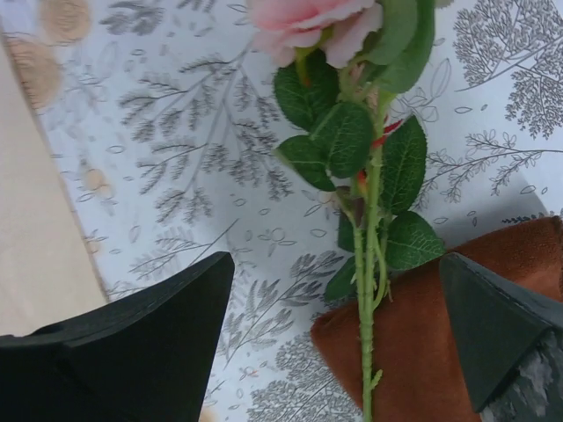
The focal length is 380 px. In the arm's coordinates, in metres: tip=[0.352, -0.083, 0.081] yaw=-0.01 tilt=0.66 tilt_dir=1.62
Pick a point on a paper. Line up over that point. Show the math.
Paper: at (30, 281)
Where the gripper would land: (342, 224)
Error right in the picture ≈ -0.200 m
Error up in the picture ≈ -0.042 m
Picture right, in the arm's axes = (cos(yaw), sin(yaw)) = (cos(-0.01), sin(-0.01)) = (1.000, -0.010)
Picture up, in the arm's axes = (-sin(yaw), cos(yaw)) = (0.010, 1.000)
Move = error right * picture right + error up * picture up = -0.200 * (1.000, -0.010) + (-0.042) * (0.010, 1.000) = (-0.200, -0.040) m
Target = tip + move = (0.352, -0.083) + (-0.200, -0.040) = (0.152, -0.123) m
Distance to move = sqrt((-0.200)^2 + (-0.040)^2) = 0.204 m
Lined up before the move (within 0.02 m)? 0.204 >= 0.02, so no
